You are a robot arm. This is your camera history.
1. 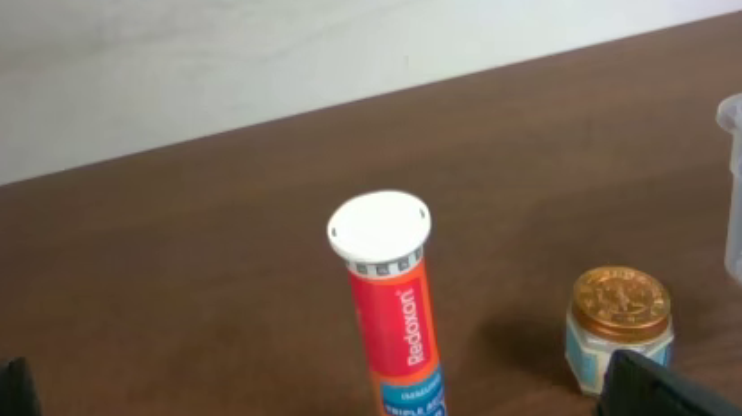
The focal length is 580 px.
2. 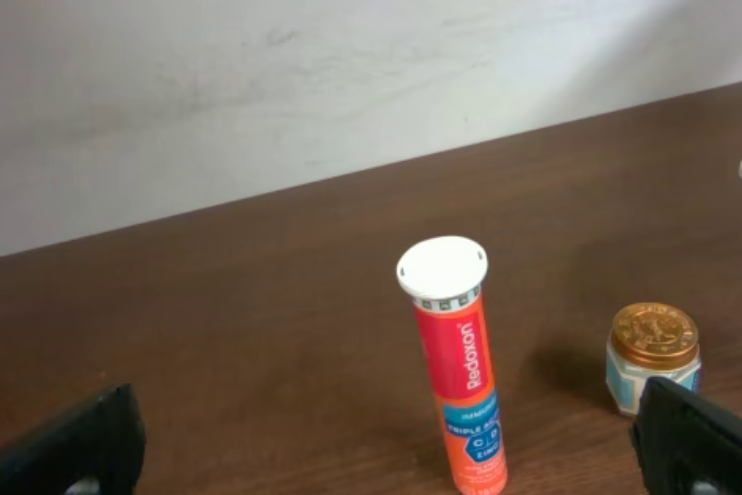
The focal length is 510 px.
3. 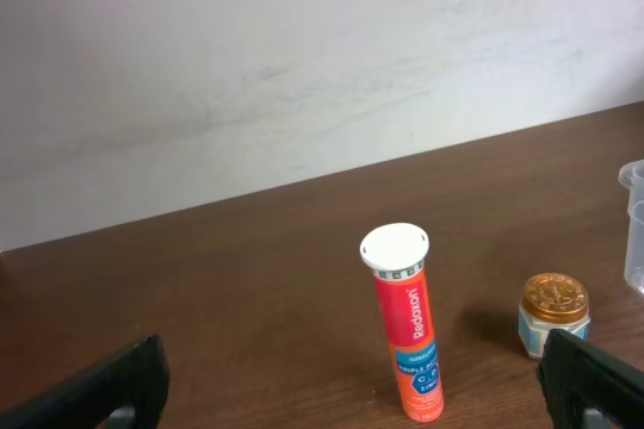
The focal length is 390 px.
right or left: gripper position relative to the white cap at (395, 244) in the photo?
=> left
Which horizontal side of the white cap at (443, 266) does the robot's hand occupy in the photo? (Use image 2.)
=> left
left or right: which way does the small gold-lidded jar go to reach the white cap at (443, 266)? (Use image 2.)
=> left
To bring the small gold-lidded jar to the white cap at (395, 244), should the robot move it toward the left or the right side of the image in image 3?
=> left
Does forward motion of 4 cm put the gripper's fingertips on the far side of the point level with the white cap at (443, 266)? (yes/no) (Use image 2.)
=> no
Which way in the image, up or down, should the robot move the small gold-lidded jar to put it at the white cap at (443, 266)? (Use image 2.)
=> up
